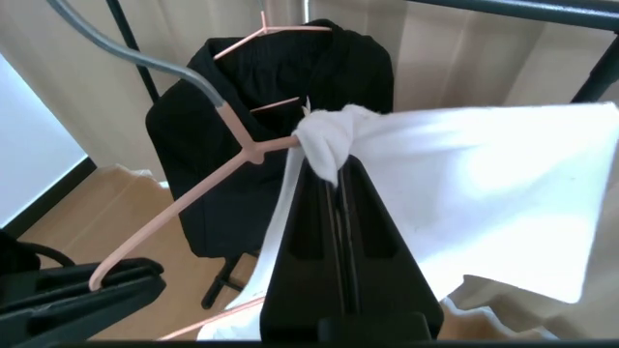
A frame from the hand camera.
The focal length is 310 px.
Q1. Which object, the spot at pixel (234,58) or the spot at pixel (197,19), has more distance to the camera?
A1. The spot at pixel (197,19)

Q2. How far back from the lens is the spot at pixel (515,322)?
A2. Approximately 121.0 cm

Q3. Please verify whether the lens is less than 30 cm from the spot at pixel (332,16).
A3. No

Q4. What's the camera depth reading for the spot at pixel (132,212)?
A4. Approximately 161.2 cm

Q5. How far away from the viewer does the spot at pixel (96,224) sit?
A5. Approximately 156.2 cm

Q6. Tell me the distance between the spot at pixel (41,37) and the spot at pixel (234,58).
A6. Approximately 79.7 cm

